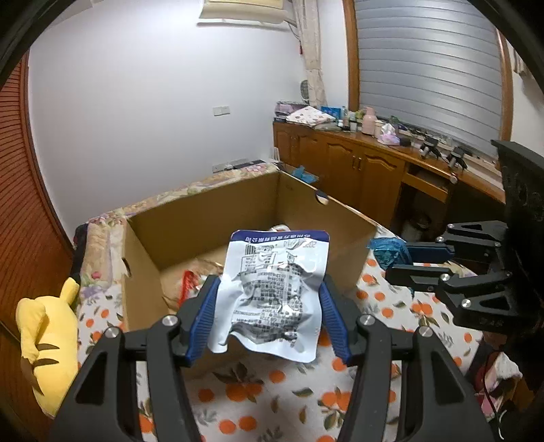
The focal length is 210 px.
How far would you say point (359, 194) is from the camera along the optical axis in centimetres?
156.1

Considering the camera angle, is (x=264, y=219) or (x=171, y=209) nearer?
(x=171, y=209)

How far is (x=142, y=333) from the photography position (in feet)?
0.23

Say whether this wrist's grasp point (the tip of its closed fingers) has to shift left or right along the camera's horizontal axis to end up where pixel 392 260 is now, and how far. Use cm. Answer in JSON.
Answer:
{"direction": "right", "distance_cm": 9.5}

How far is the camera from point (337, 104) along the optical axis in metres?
1.80

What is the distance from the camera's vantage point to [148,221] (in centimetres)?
31.0

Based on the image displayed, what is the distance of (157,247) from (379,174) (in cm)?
144.8

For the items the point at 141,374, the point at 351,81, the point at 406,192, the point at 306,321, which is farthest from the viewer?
the point at 351,81

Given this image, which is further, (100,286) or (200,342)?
(100,286)

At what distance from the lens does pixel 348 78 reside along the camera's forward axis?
1529 mm

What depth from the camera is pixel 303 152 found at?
1977 millimetres

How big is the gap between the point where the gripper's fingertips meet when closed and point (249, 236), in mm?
33

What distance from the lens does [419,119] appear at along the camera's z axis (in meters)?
1.22

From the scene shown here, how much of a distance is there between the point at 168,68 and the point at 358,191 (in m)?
2.01

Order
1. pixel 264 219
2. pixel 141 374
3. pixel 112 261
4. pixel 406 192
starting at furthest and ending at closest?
pixel 406 192
pixel 112 261
pixel 264 219
pixel 141 374

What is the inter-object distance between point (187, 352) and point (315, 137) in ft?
6.34

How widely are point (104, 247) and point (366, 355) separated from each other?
105.7 cm

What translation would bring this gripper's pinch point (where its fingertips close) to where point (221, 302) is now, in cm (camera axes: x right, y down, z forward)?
(-2.6, 0.6, -2.5)

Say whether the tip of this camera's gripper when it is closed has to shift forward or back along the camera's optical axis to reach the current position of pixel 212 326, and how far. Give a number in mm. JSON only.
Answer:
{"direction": "back", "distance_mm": 32}

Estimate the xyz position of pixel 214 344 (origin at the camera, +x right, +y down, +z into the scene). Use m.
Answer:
(-0.030, 0.063, 0.096)

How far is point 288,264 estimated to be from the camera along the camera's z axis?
0.383 feet

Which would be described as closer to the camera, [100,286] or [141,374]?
[141,374]

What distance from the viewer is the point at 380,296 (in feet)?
0.98

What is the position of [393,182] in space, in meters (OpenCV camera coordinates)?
(0.853, -0.297, 1.239)

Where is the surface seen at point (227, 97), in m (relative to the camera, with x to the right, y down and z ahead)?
(-0.425, -1.290, 1.792)

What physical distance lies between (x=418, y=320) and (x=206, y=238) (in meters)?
0.41

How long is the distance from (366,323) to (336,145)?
1.73 meters
